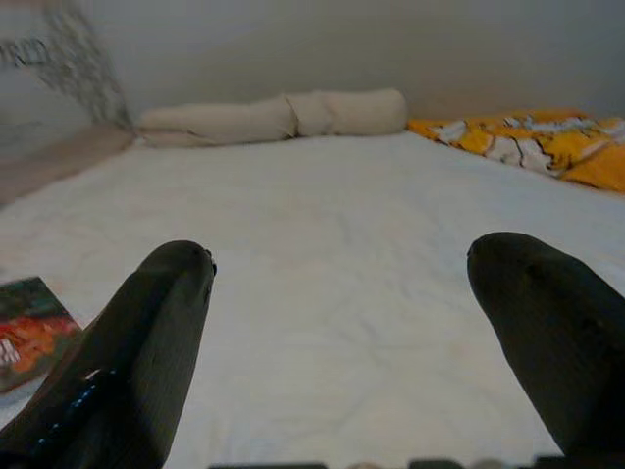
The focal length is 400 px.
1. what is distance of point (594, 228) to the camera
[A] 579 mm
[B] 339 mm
[A]
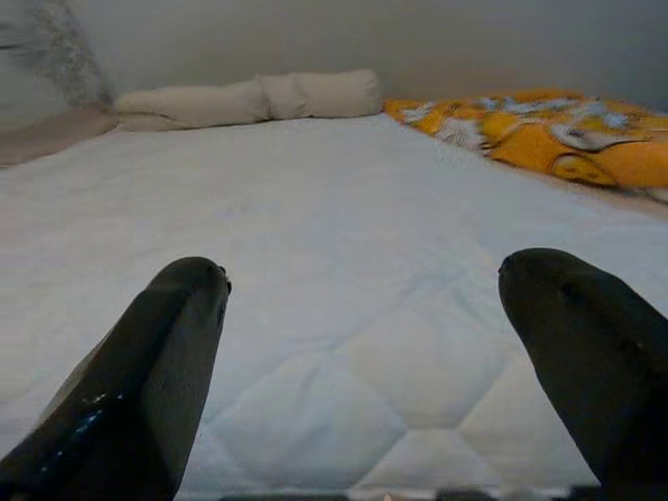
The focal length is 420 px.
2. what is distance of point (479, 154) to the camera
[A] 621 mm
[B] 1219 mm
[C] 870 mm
[C]
